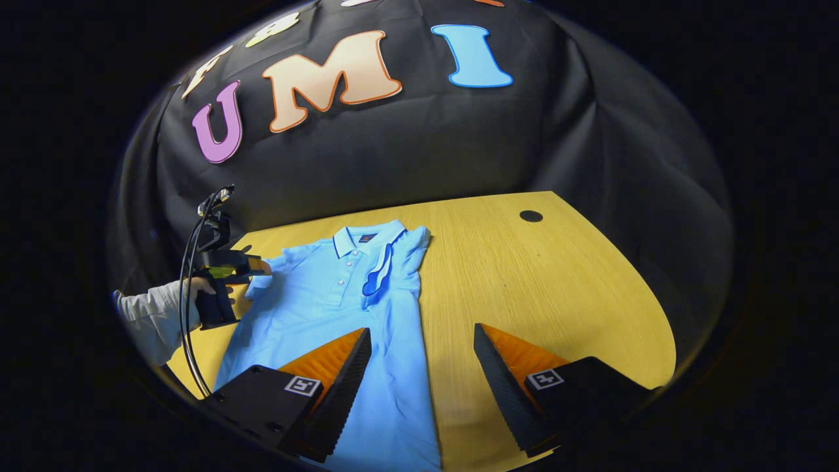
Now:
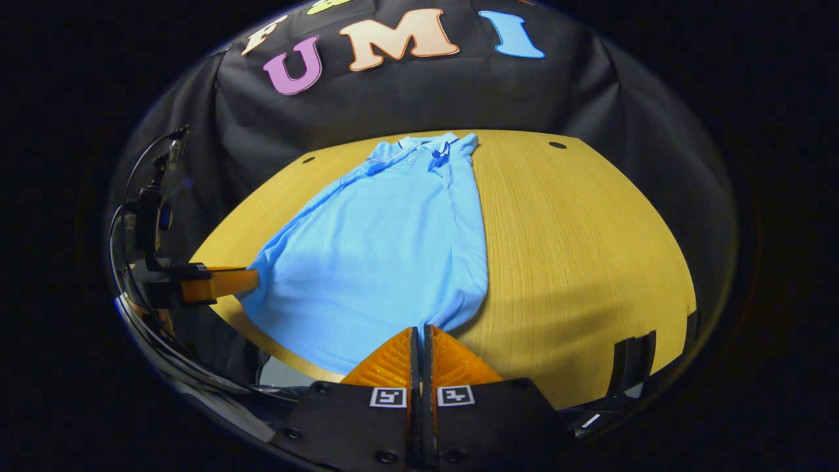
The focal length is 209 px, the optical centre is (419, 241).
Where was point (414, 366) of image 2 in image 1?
on the gripper
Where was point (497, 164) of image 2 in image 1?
[455, 282]
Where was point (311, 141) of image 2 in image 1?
[249, 221]
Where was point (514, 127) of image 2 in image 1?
[477, 190]
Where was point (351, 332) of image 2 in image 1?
out of view
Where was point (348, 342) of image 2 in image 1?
out of view
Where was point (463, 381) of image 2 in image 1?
on the gripper
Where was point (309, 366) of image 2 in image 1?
out of view
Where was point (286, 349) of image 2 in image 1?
out of view
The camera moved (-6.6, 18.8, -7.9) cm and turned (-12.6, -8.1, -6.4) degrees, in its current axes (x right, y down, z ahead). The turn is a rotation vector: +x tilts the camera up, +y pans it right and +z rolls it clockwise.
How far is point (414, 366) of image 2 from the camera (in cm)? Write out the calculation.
In image 1: it moves with the camera, so can't triangulate
Depth by eye ≈ 9.0 cm
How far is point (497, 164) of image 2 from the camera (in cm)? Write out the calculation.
In image 1: (455, 282)
Lens distortion: too large to triangulate
Depth by eye ≈ 37.9 cm
